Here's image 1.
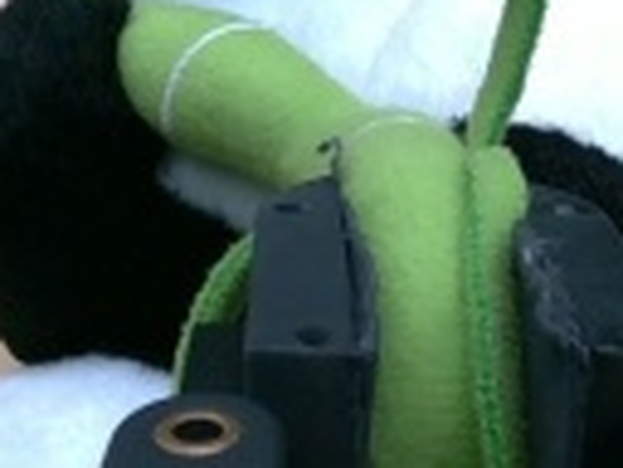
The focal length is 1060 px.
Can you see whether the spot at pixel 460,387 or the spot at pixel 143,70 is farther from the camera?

the spot at pixel 143,70

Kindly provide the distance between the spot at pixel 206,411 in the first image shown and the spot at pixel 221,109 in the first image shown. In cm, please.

around 6.0 cm

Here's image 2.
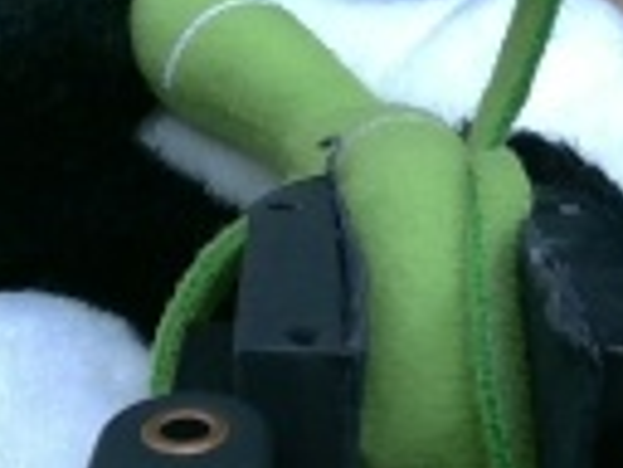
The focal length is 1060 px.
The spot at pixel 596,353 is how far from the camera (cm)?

around 7.6 cm

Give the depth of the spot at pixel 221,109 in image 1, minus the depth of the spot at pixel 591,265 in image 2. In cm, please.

3.9 cm

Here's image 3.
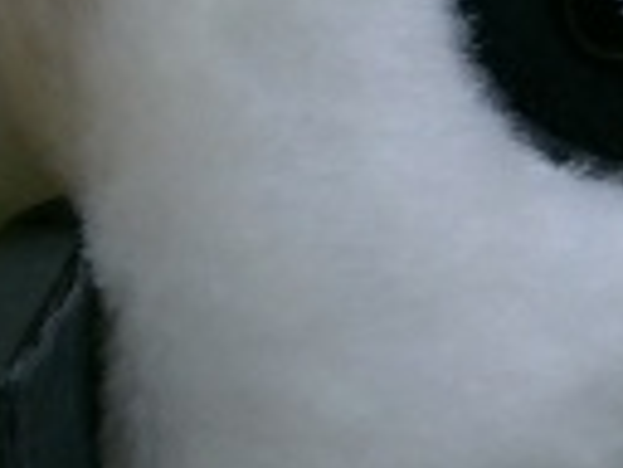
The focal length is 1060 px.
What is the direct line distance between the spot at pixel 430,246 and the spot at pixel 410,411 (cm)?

around 1.2 cm

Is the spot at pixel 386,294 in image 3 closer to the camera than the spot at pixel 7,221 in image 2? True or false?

true

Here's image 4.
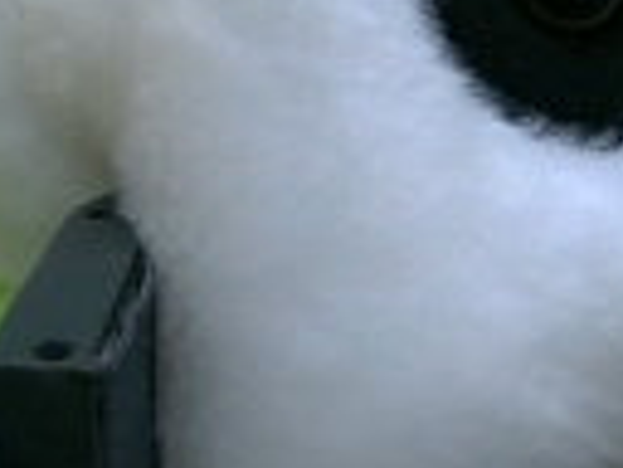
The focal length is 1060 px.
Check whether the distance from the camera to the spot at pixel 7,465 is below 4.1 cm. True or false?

false

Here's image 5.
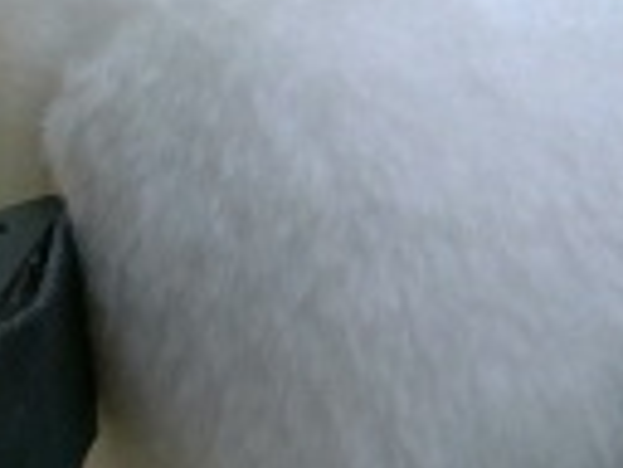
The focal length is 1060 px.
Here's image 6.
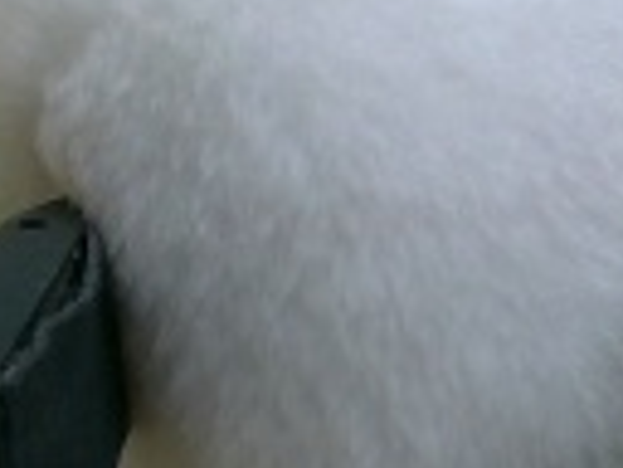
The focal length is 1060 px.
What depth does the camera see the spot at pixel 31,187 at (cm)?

around 10.5 cm

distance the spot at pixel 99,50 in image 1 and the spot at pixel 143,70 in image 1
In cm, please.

around 0.7 cm

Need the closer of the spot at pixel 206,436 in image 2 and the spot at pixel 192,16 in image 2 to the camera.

the spot at pixel 206,436 in image 2

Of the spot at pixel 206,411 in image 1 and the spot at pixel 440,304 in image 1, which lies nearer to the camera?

the spot at pixel 206,411 in image 1

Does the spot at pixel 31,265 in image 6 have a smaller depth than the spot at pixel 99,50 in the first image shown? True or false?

true

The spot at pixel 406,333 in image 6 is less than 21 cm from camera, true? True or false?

true

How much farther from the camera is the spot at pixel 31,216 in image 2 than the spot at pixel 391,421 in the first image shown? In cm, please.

5.6 cm

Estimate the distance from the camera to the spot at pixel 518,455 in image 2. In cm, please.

around 8.9 cm

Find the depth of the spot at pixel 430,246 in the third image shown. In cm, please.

around 7.2 cm

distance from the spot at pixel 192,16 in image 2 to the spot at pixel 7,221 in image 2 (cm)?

around 3.9 cm

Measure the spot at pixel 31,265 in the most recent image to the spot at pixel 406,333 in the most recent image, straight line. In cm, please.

around 3.4 cm

